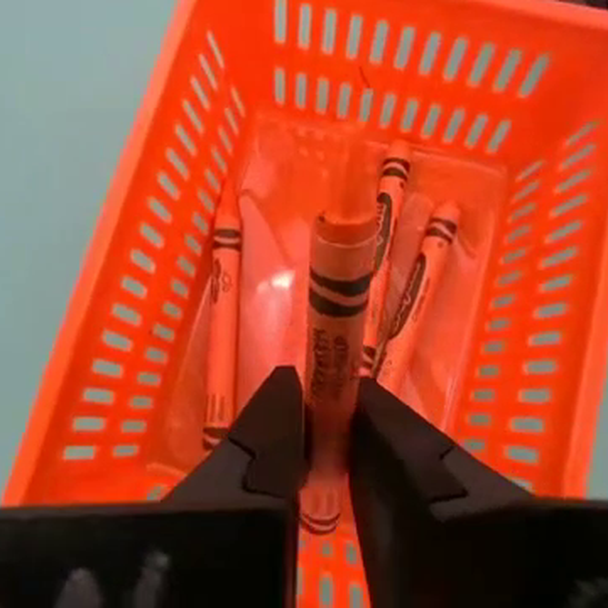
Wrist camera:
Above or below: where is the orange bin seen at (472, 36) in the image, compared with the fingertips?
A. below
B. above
B
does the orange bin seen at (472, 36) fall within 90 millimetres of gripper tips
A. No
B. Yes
A
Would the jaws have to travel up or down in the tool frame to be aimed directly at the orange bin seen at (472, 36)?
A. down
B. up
B
